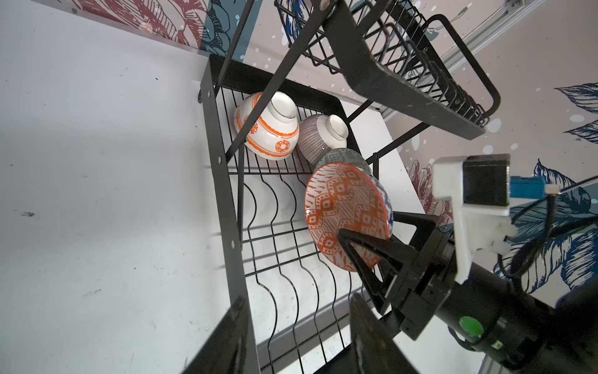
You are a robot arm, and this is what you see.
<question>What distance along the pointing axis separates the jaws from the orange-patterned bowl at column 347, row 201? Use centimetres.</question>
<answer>approximately 17.0 centimetres</answer>
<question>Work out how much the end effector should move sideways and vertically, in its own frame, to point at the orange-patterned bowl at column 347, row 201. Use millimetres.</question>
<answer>right: 67 millimetres, then down: 55 millimetres</answer>
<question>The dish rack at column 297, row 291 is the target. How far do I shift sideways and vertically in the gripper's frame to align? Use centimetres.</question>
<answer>right: 0.3 centimetres, then down: 18.0 centimetres</answer>
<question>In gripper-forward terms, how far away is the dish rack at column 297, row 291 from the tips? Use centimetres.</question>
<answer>approximately 14.4 centimetres</answer>
